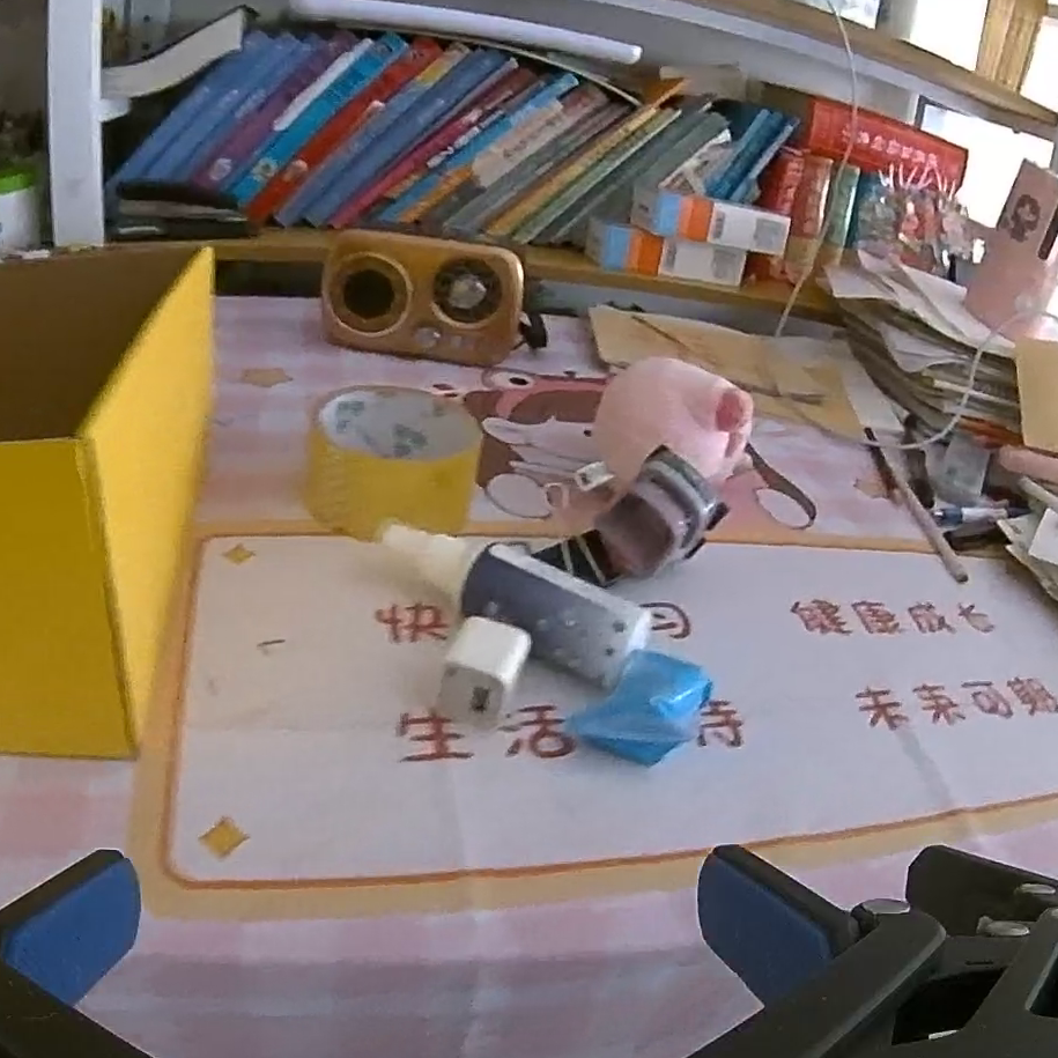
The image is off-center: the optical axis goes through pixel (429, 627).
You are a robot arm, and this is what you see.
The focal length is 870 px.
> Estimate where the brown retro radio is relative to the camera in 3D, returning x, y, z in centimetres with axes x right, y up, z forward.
(0.2, 23.8, 55.2)
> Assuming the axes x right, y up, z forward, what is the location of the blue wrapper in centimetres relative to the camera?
(7.5, -2.2, 29.3)
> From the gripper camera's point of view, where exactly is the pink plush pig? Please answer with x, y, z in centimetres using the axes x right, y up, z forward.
(12.4, 11.4, 40.3)
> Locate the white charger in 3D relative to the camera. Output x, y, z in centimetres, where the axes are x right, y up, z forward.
(2.1, -0.9, 29.5)
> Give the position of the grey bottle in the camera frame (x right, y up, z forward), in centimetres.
(4.9, 1.1, 32.4)
